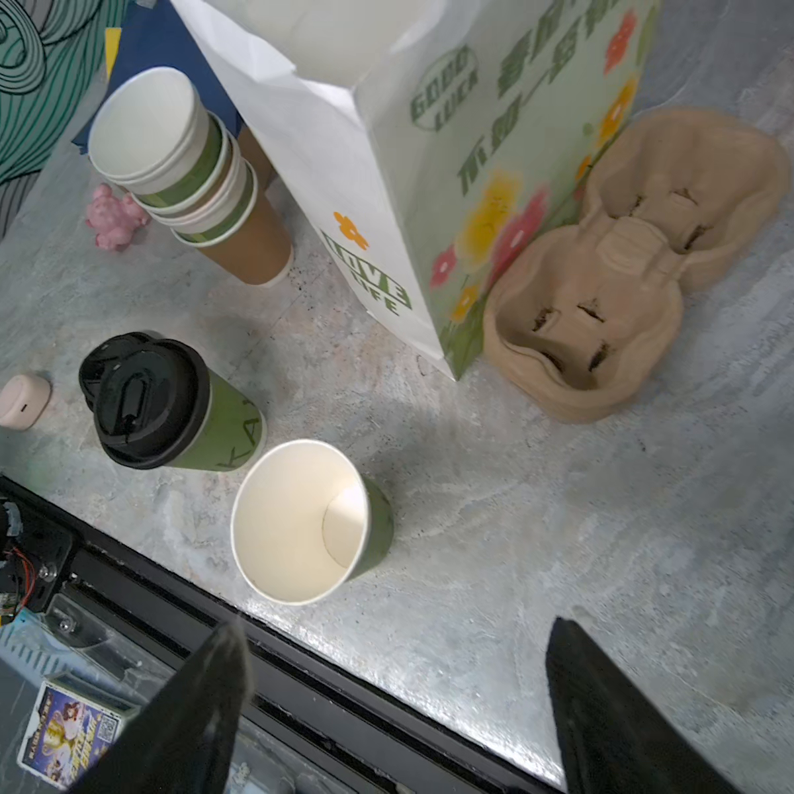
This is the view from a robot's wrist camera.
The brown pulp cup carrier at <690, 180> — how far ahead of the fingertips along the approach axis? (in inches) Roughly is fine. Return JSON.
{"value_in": 11}
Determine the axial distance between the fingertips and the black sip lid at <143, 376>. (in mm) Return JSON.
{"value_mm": 220}
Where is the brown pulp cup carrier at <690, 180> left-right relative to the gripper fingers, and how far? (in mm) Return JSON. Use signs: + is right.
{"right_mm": 217}
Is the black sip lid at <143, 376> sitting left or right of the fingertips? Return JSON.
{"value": "left"}
